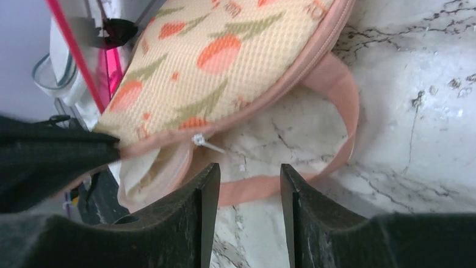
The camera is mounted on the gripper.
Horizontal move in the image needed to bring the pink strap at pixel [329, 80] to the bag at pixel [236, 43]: left.
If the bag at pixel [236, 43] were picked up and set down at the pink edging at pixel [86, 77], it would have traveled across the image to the left.
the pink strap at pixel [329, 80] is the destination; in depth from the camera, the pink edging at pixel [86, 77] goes closer
